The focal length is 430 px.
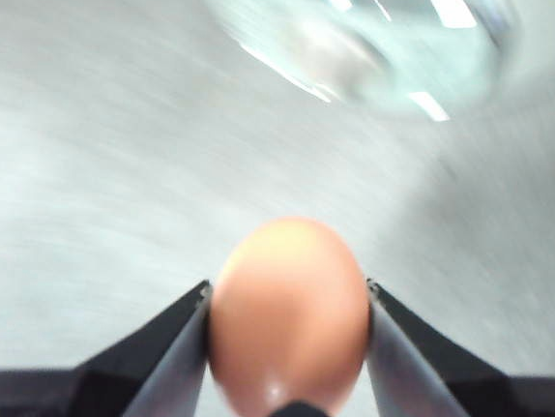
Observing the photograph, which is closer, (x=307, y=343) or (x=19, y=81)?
(x=307, y=343)

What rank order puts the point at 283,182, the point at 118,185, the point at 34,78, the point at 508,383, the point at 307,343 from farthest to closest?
the point at 34,78 > the point at 118,185 > the point at 283,182 > the point at 307,343 > the point at 508,383

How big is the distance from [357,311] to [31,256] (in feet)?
0.850

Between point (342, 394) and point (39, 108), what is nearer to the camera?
point (342, 394)

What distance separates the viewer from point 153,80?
286 millimetres

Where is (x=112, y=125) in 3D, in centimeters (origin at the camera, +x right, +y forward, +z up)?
(-10.7, 29.0, 5.4)

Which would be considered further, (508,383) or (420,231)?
(420,231)

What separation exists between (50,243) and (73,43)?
13.6 centimetres

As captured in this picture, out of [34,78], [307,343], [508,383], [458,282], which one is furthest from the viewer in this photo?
[34,78]

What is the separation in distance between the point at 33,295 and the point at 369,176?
0.745ft

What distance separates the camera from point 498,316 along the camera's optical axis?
0.224m

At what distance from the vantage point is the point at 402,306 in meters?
0.112

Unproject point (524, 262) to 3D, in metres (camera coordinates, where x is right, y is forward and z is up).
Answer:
(0.128, 0.224, -0.028)

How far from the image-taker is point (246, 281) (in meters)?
0.107

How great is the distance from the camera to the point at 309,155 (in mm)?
257

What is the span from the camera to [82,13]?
0.991 feet

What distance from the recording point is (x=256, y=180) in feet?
0.865

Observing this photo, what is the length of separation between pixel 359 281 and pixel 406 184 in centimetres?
13.9

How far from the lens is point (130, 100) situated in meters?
0.288

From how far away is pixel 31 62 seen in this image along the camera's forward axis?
1.012 feet

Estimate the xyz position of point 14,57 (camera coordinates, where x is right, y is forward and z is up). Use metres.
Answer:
(-0.184, 0.312, 0.106)

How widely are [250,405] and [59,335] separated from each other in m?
0.230

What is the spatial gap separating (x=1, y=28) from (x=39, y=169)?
11.1cm
